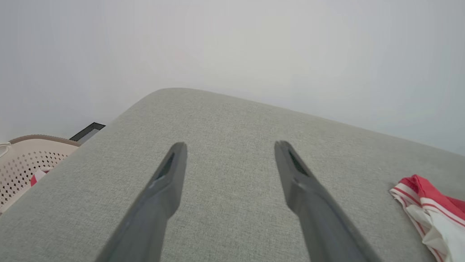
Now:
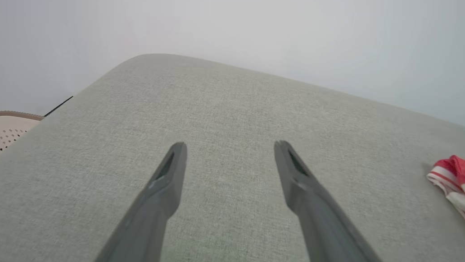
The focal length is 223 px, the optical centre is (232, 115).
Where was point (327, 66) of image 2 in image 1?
[327, 98]
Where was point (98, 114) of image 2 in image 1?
[132, 139]
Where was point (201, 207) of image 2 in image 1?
[219, 215]
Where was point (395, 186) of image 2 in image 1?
[381, 204]
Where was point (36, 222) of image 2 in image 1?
[91, 223]
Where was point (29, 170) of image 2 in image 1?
[81, 183]
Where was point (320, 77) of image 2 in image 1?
[321, 108]
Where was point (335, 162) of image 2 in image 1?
[329, 182]
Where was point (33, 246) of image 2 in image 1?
[90, 241]
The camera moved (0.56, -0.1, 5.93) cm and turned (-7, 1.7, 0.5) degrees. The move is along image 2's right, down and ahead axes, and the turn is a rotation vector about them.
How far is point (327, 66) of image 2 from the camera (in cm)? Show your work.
In image 1: (327, 98)
Lens distortion: small
Without the rotation = (327, 98) rotated by (7, -1.7, -0.5) degrees = (321, 70)
Parallax in x = 321 - 327 = -6 px, too small to triangulate
Depth by eye ≈ 60.6 cm
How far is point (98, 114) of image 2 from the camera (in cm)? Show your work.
In image 1: (132, 139)
Lens distortion: small
Without the rotation = (132, 139) rotated by (7, -1.7, -0.5) degrees = (125, 113)
Parallax in x = 125 - 98 = 27 px
Pixels from centre = 125 - 232 = -107 px
Depth = (focal length · move right - pixels from centre · move ahead) / parallax = (223 · 0.56 - (-107) · 5.93) / 27 = (124.88 - (-634.51)) / 27 = 759.39 / 27 = 28.1 cm
